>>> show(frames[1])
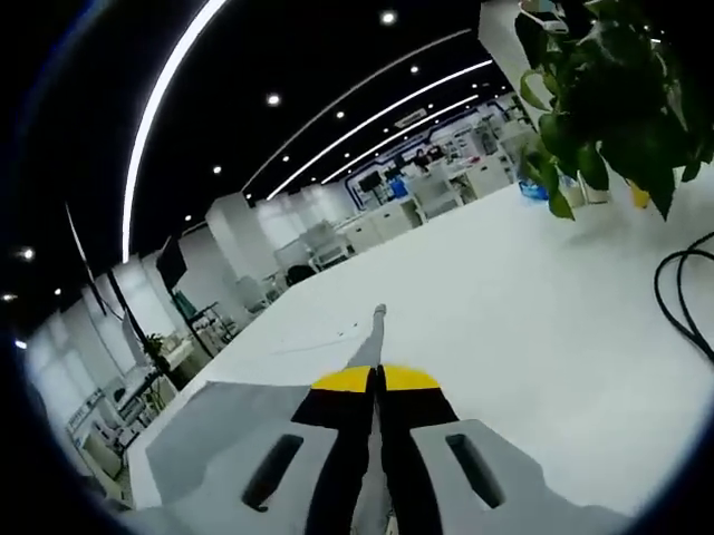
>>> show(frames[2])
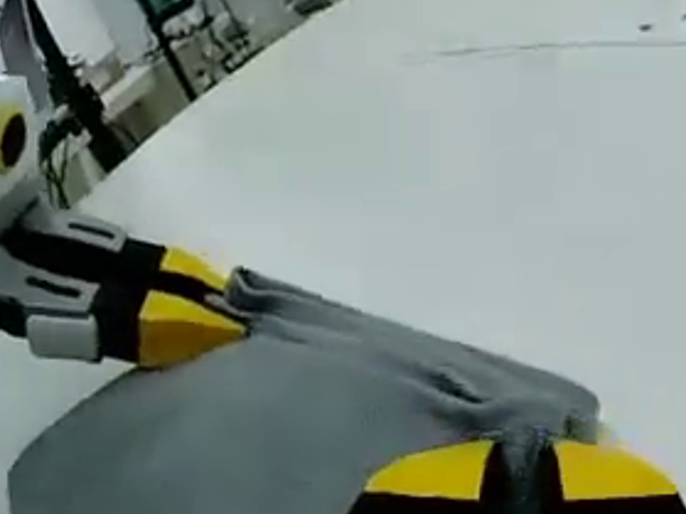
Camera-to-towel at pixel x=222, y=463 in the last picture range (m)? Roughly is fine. 0.2
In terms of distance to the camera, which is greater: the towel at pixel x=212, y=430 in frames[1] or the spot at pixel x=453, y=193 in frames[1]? spot at pixel x=453, y=193 in frames[1]
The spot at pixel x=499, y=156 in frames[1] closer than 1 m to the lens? no
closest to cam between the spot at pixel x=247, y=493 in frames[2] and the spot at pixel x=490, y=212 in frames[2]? spot at pixel x=247, y=493 in frames[2]
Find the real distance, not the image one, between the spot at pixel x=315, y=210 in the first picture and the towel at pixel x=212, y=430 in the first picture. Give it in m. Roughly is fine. 6.1
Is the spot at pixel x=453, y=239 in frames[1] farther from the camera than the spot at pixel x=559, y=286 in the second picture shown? yes
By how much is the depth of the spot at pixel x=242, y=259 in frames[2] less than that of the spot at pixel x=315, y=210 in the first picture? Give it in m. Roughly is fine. 5.8
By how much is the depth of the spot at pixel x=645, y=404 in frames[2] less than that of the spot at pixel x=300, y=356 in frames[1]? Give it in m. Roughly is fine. 0.3
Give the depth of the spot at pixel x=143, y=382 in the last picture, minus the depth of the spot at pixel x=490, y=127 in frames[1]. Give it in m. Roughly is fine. -2.3
